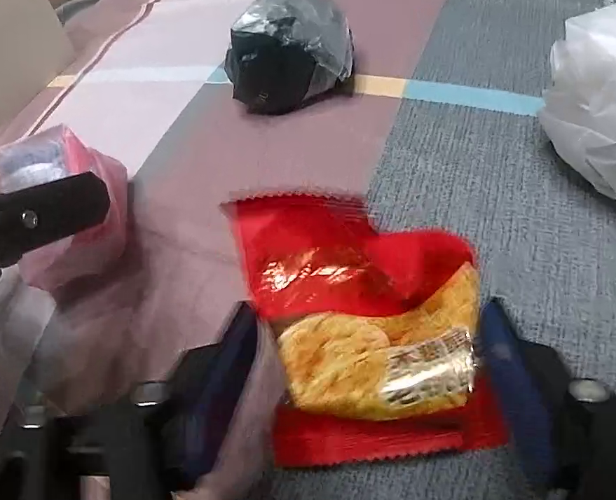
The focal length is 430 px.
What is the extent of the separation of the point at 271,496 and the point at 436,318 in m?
0.076

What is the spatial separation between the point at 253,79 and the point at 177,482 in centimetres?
17.3

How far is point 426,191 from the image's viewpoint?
16.3 cm

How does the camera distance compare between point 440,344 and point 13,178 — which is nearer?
point 440,344

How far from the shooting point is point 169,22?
1.038 feet

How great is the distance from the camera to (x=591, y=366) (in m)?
0.112

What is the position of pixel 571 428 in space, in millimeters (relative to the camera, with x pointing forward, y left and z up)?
(66, -48, -36)

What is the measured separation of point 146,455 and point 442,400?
7.0 cm

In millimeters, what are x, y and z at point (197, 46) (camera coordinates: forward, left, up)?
(275, 83, 140)

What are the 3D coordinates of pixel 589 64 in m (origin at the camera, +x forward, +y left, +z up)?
(0.107, -0.089, 0.058)

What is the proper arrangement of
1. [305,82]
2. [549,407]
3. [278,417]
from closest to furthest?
[549,407] < [278,417] < [305,82]

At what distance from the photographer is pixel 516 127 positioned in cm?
16.8

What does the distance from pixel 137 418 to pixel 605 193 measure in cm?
16.2

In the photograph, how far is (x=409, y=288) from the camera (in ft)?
0.374

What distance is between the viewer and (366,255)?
11.6 cm

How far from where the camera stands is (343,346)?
0.366ft

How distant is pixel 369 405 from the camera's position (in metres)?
0.102

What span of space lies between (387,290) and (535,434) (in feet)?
0.183

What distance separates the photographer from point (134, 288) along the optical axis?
0.175 metres

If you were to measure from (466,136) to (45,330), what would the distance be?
0.213 metres

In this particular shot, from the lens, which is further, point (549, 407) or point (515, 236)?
point (515, 236)

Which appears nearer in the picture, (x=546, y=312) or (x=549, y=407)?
(x=549, y=407)

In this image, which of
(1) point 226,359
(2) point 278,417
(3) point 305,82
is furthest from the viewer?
(3) point 305,82
